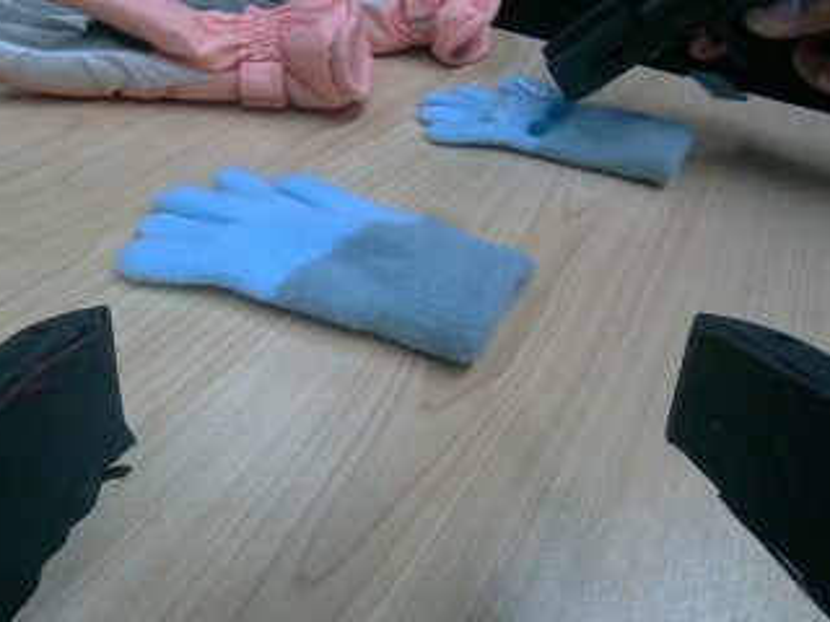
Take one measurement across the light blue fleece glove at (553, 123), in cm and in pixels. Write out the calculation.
Actual size ≈ 13.1 cm
Edge pixels: (425, 99), (685, 148)
Size in the image = √((685 - 425)² + (148 - 99)²) = 265 px
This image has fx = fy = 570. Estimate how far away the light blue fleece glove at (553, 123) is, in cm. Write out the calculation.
Distance = focal length · actual size / size in the image = 570 · 13.1 / 265 = 28.2 cm
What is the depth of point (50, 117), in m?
0.274
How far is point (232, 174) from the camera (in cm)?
23.0
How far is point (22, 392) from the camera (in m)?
0.068
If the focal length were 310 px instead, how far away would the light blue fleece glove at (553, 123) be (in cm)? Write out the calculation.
Distance = focal length · actual size / size in the image = 310 · 13.1 / 265 = 15.3 cm
